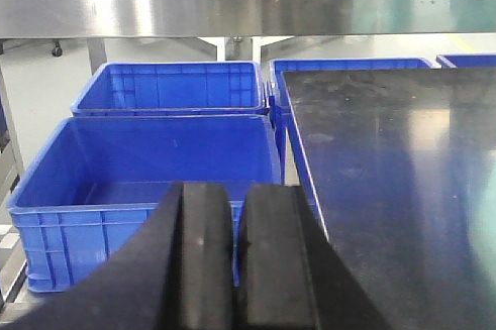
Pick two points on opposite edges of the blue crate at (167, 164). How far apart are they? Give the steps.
Physical size ~ 51.1 cm
Edges: (14, 224), (269, 125)
Size in pixels = sqrt((269 - 14)**2 + (224 - 125)**2) = 274 px
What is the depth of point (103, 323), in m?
0.064
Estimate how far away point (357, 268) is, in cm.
29.7
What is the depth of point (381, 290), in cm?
28.2
